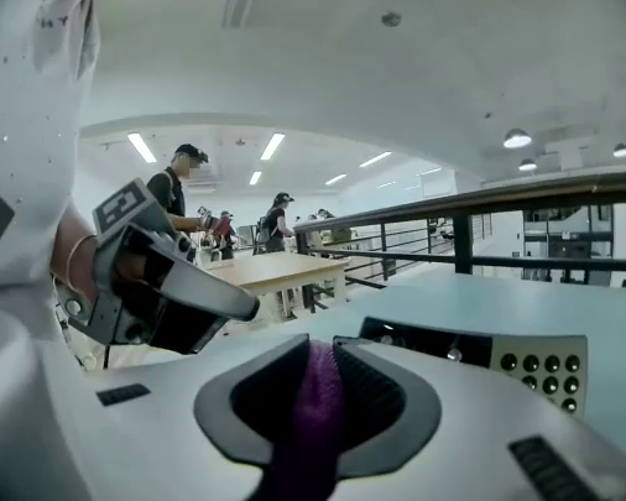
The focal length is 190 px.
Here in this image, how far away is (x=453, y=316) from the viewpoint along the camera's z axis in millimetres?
267

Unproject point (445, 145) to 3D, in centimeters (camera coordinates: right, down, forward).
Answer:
(271.5, -213.9, 297.4)

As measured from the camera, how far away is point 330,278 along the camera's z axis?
0.99 m

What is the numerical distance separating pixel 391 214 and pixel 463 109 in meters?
4.04

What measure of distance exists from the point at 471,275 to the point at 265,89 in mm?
2419

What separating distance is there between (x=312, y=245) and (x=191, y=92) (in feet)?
6.76

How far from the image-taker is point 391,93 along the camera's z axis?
2.16 m

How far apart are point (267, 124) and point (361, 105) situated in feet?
4.36

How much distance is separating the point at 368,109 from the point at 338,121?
0.56 m

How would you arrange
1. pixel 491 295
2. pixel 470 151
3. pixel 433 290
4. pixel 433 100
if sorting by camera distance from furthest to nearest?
pixel 470 151 → pixel 433 100 → pixel 433 290 → pixel 491 295

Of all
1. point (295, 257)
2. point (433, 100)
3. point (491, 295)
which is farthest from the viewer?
point (433, 100)

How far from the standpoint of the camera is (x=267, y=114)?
1719 mm

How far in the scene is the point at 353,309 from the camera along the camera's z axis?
36.9 cm

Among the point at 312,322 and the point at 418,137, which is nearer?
the point at 312,322

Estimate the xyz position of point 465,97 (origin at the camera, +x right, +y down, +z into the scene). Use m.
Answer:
(2.741, -2.751, 2.127)

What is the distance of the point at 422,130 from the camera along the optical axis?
2.62 meters

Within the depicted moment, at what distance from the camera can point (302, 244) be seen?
1.82m

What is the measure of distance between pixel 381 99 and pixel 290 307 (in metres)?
3.13

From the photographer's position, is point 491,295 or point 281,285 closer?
point 491,295

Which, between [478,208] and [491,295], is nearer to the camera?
[491,295]

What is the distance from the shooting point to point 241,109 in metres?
1.60

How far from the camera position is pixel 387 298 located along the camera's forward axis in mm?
401

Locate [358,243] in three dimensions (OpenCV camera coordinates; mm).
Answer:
(617, -100, 2499)
